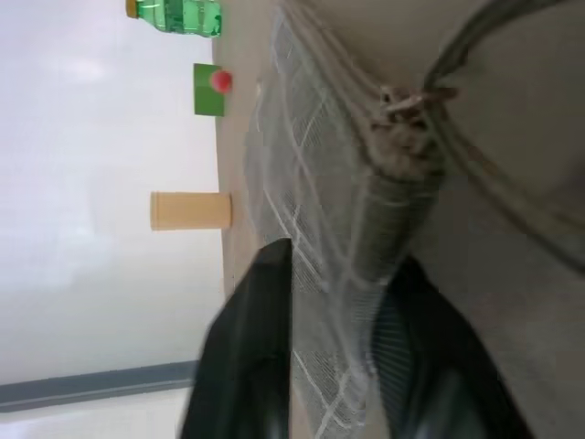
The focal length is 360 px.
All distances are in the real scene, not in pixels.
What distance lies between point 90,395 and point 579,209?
949 millimetres

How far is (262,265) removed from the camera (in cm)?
7.6

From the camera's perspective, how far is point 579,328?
0.068m

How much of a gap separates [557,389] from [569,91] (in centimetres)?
6.0

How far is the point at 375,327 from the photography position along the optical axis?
69 mm

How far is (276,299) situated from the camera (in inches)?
2.71

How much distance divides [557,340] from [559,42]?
6.0cm

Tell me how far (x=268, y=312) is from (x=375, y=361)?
0.98 inches

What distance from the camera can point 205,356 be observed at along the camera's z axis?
0.063 meters

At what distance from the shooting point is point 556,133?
0.237ft

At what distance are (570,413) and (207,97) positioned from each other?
24.60 inches

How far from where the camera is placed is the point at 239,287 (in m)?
0.074

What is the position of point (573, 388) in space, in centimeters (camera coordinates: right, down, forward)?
(5.5, 3.3, 6.9)

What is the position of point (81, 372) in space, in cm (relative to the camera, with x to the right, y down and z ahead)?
(-46.9, 33.7, 78.6)

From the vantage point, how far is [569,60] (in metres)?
0.070

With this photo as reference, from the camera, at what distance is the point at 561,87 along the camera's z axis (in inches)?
2.81

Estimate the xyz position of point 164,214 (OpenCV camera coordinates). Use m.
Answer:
(-0.184, -0.010, 0.514)

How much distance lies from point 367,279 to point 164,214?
0.487 meters
